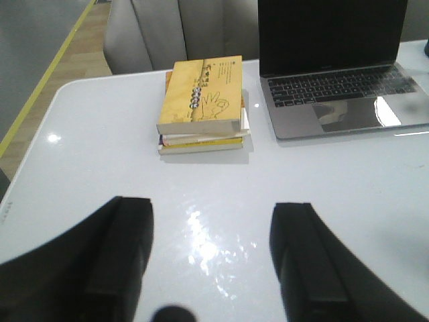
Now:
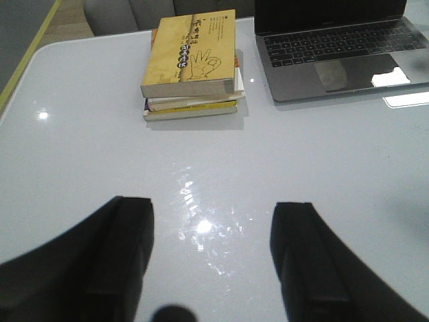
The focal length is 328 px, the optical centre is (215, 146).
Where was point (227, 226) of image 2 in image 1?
[233, 252]
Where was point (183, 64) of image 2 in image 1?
[195, 105]
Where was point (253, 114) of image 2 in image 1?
[257, 150]
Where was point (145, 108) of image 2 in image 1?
[160, 143]
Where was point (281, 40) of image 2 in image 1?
[283, 82]
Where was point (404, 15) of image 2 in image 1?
[396, 61]
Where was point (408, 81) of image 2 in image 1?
[399, 123]
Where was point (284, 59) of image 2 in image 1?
[286, 100]
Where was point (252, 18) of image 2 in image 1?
[257, 61]
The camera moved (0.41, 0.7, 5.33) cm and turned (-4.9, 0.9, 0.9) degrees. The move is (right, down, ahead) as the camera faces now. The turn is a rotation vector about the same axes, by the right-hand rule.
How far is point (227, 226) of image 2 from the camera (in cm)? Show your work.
Same point in image 1: (233, 252)
Lens distortion: small
Without the rotation = (233, 252) rotated by (4.9, -0.9, -0.9) degrees = (229, 221)
Shift in y = 221 - 226 = -5 px, too small to triangulate
Depth ~ 40.2 cm
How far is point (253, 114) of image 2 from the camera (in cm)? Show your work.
Same point in image 1: (257, 150)
Lens distortion: small
Without the rotation = (257, 150) rotated by (4.9, -0.9, -0.9) degrees = (252, 121)
Shift in y = 121 - 114 = 7 px, too small to triangulate
Depth ~ 53.2 cm
